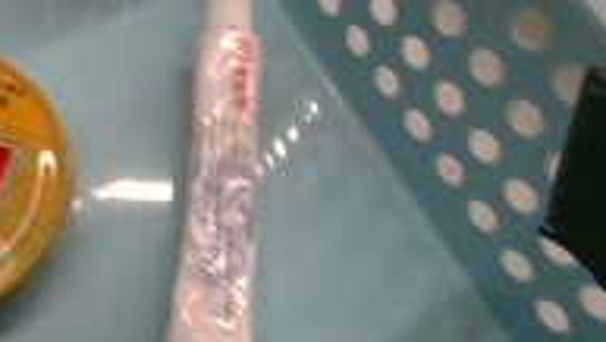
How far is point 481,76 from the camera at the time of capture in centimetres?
17.2

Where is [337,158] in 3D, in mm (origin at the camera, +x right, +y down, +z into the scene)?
(9, -4, 209)

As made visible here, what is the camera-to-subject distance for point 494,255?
19.4 cm

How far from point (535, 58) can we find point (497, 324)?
80 mm

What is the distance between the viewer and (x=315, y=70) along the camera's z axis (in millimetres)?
218

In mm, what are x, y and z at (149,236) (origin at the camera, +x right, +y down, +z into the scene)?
(-42, 18, 181)

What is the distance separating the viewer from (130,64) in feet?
0.653

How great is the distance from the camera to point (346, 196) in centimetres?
20.6

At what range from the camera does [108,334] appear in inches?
6.64

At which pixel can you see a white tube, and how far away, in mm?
(215,258), 165 mm

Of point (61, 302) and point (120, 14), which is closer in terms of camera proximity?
point (61, 302)

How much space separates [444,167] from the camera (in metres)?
0.195

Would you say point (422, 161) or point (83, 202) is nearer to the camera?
point (83, 202)

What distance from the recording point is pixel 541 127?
0.165 metres

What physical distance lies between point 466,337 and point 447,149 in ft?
0.173

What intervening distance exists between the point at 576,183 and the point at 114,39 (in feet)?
0.487

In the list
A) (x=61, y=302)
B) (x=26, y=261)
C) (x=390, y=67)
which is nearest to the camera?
(x=26, y=261)
